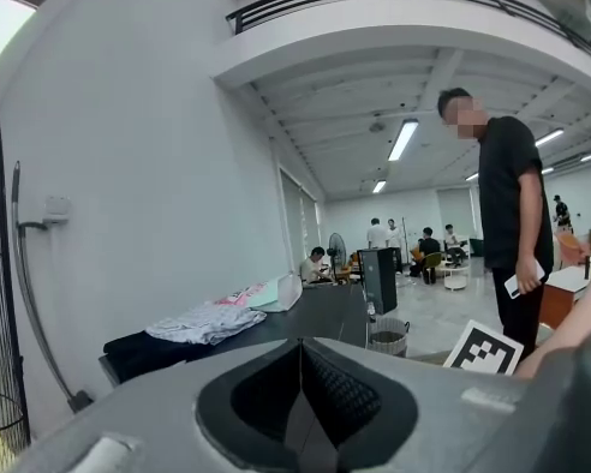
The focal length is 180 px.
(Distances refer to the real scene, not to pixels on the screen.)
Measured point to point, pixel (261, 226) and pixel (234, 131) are 0.85m apart.
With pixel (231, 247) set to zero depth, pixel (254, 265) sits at 0.24m.
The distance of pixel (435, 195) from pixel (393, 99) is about 3.49m.
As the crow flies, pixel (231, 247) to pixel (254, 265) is 0.31m.
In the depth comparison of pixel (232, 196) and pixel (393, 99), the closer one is pixel (232, 196).
